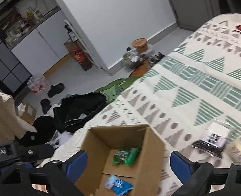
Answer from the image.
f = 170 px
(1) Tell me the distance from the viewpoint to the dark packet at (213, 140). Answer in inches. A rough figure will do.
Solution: 11
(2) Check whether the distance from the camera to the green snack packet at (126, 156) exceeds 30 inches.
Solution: No.
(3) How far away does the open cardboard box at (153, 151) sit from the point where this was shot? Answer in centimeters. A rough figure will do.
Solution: 28
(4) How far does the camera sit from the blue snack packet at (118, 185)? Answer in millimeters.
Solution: 305
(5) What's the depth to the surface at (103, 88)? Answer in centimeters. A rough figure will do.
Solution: 145
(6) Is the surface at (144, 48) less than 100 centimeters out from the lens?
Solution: No.
